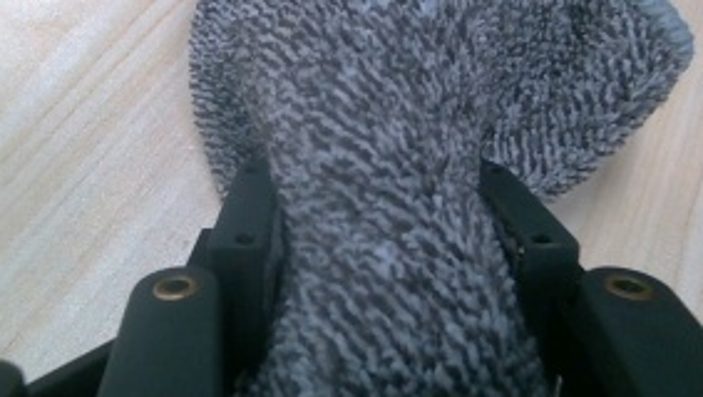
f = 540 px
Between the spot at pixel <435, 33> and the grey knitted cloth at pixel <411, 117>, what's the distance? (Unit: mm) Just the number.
18

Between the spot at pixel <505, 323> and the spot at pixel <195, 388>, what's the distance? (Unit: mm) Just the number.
40

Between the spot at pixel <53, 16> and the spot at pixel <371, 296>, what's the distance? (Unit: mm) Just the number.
118

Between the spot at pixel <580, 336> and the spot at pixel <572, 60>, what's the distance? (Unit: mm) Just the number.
64

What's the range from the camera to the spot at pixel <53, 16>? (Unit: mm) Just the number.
133

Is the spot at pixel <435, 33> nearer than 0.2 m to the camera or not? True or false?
True

